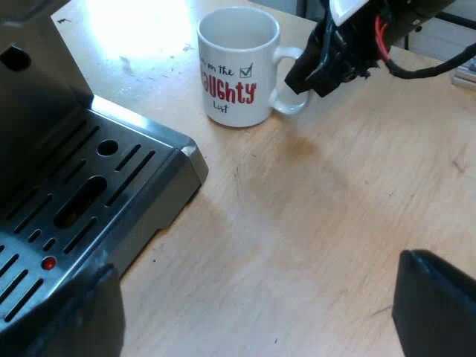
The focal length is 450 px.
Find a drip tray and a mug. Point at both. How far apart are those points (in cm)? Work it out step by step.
Drip tray: pixel (105, 184), depth ≈ 38.9 cm
Mug: pixel (240, 50), depth ≈ 39.7 cm
Gap in the image plane ≈ 16.5 cm
Depth gap = 39.7 − 38.9 = 0.8 cm
Distance = √(gap in the image plane² + depth gap²) = √(16.5² + 0.8²) = 16.5 cm
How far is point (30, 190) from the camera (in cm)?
38.3
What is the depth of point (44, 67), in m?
0.384
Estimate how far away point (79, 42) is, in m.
0.586
